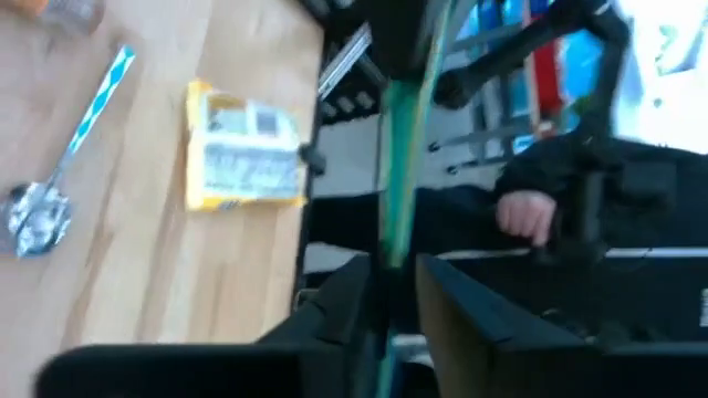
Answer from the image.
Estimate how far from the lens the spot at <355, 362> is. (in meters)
approximately 0.065 m
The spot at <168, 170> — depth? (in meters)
approximately 0.317 m
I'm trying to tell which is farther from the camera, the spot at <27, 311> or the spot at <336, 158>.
the spot at <336, 158>
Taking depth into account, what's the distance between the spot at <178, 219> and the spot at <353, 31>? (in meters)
approximately 0.386 m
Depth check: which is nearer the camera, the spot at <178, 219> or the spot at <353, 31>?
the spot at <178, 219>
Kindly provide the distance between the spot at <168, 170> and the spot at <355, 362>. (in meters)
approximately 0.308 m
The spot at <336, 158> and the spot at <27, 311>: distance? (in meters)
approximately 1.911 m
